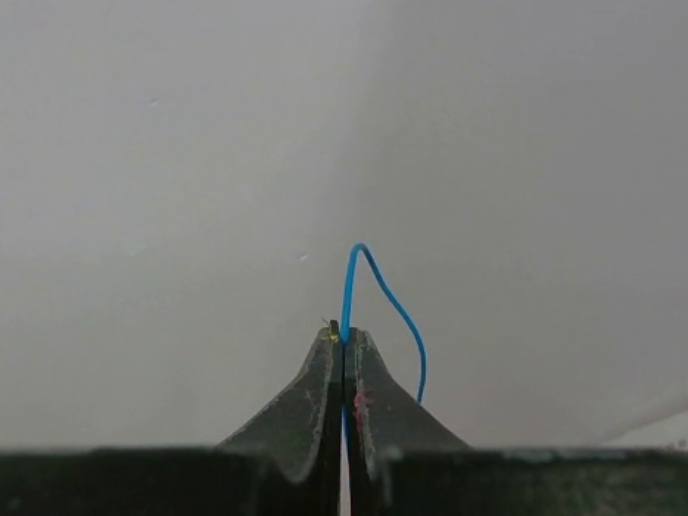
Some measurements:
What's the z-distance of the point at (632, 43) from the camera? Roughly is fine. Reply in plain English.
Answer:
Along the camera's viewing axis, the point at (632, 43) is 34 centimeters out.
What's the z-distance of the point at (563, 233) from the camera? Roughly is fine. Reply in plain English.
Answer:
Along the camera's viewing axis, the point at (563, 233) is 39 centimeters out.
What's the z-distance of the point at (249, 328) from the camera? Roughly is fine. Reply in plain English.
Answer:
Along the camera's viewing axis, the point at (249, 328) is 34 centimeters out.
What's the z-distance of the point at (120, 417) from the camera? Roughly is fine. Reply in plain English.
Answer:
Along the camera's viewing axis, the point at (120, 417) is 34 centimeters out.
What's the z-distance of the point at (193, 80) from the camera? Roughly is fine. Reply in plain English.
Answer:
Along the camera's viewing axis, the point at (193, 80) is 28 centimeters out.
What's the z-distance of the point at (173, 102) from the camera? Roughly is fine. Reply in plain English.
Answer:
Along the camera's viewing axis, the point at (173, 102) is 28 centimeters out.
